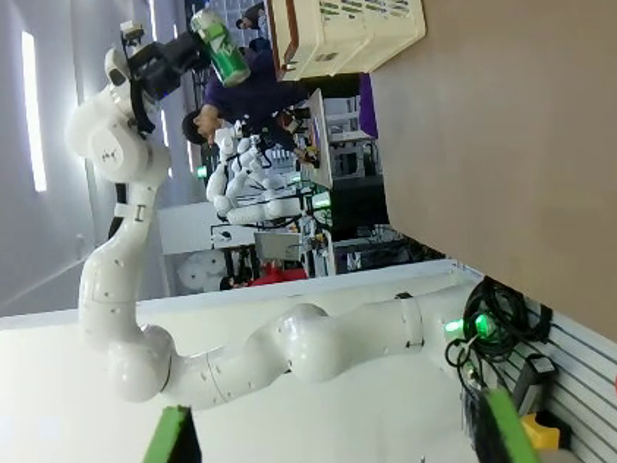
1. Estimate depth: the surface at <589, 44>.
I'd estimate 39.6 centimeters.
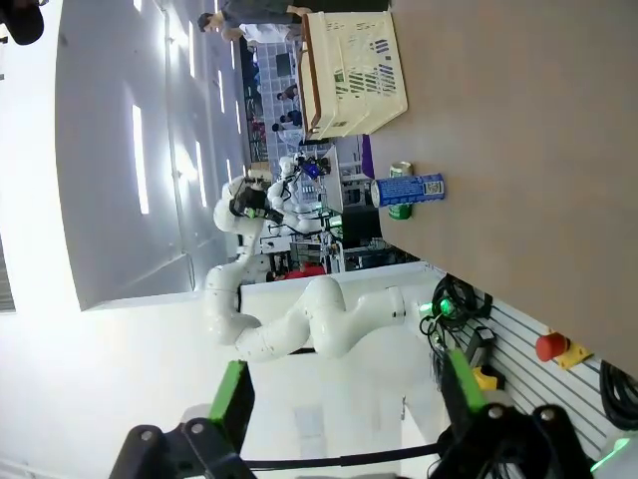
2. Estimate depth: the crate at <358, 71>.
I'd estimate 66.1 centimeters.
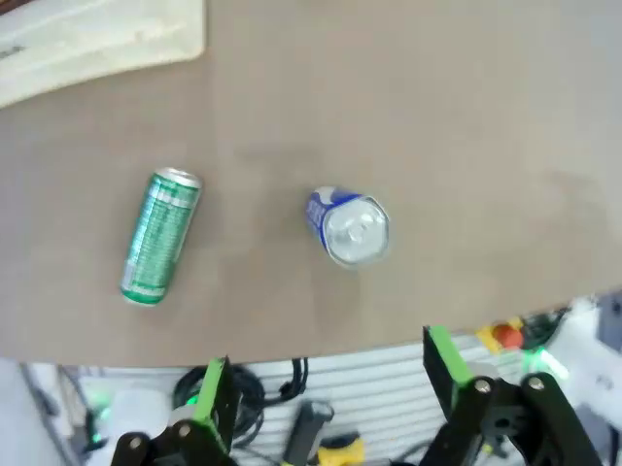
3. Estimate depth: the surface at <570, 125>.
I'd estimate 41.0 centimeters.
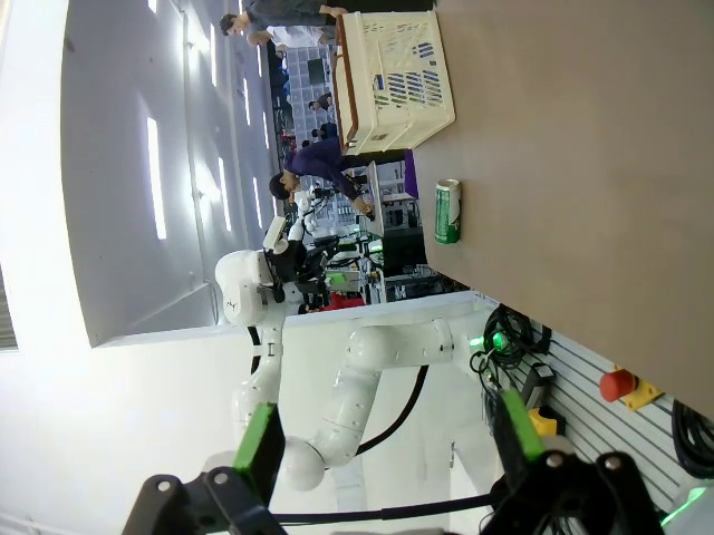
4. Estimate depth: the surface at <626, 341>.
I'd estimate 35.1 centimeters.
